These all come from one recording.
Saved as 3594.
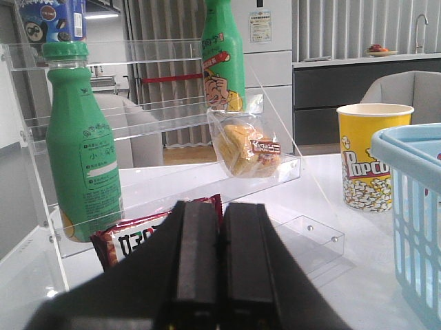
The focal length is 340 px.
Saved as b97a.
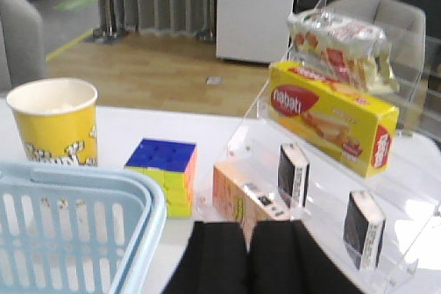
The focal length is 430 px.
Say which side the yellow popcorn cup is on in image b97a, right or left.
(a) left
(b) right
a
